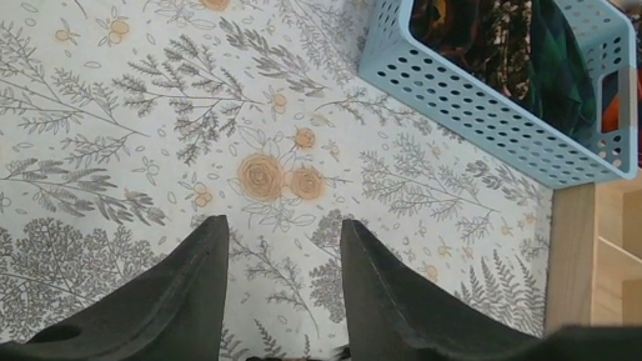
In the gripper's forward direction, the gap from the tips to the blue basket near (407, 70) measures 279 mm.
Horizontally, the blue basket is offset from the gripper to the right.
